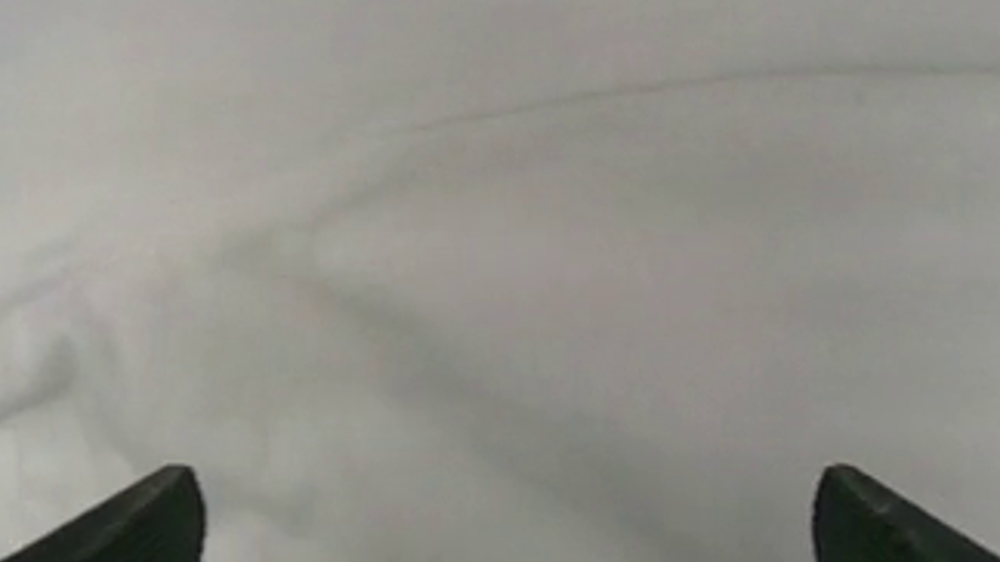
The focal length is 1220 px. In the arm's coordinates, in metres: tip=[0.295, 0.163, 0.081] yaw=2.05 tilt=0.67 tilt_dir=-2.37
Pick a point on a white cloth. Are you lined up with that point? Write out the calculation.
White cloth: at (510, 78)
Going straight down, the gripper lands at: (597, 360)
Error right in the image: about -0.015 m
Error up in the image: about 0.049 m
Image right, in the arm's axes = (cos(yaw), sin(yaw)) = (cos(2.05), sin(2.05)) = (-0.461, 0.887)
Image up, in the arm's axes = (-sin(yaw), cos(yaw)) = (-0.887, -0.461)
Move = error right * image right + error up * image up = -0.015 * (-0.461, 0.887) + 0.049 * (-0.887, -0.461) = (-0.037, -0.036) m
New position = tip + move = (0.295, 0.163) + (-0.037, -0.036) = (0.258, 0.127) m
Length of the move = sqrt((-0.037)^2 + (-0.036)^2) = 0.052 m
Lined up (within 0.02 m)? 0.052 >= 0.02, so no
